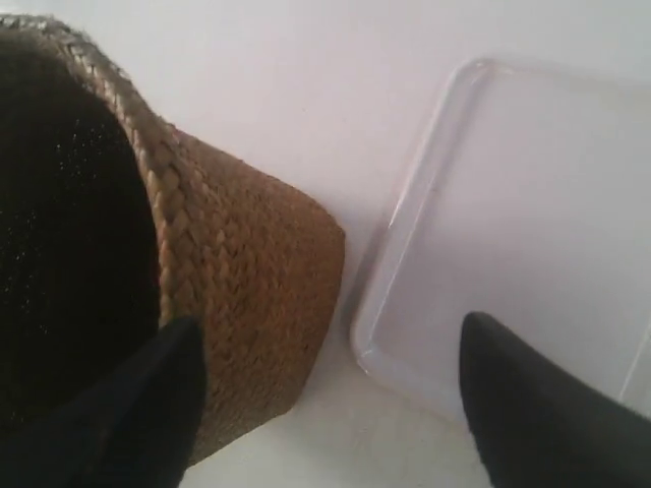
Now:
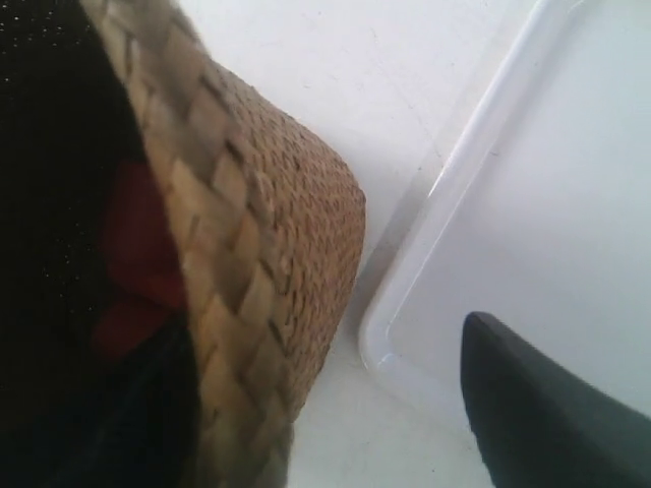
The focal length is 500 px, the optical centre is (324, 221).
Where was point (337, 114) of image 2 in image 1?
[321, 176]
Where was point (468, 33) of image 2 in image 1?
[405, 108]
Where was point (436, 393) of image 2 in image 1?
[415, 381]
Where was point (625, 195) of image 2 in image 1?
[533, 208]
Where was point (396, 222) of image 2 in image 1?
[370, 249]
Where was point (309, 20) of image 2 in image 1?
[296, 115]
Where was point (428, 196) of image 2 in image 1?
[389, 227]
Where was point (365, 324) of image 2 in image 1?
[356, 331]
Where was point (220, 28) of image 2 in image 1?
[237, 129]
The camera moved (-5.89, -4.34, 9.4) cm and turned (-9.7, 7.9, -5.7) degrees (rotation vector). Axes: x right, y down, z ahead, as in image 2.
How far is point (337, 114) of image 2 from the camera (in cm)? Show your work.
In image 1: (321, 176)
Lens distortion: small
With the camera's turn undone = (321, 176) rotated by (9.7, -7.9, 5.7) degrees = (259, 84)
Disparity in x = 259 - 337 = -78 px
Pixels from centre = 259 - 324 = -65 px
Depth = (focal length * move right - pixels from centre * move ahead) / disparity = (500 * (-5.89) - (-65) * 9.4) / (-78) = (-2945 - (-611)) / (-78) = -2334 / (-78) = 29.9 cm
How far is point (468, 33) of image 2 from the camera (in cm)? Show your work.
In image 1: (405, 108)
Lens distortion: small
With the camera's turn undone = (405, 108) rotated by (9.7, -7.9, 5.7) degrees = (353, 23)
Disparity in x = 353 - 468 = -115 px
Pixels from centre = 353 - 324 = 29 px
Depth = (focal length * move right - pixels from centre * move ahead) / disparity = (500 * (-5.89) - 29 * 9.4) / (-115) = (-2945 - 272.6) / (-115) = -3217.6 / (-115) = 28.0 cm
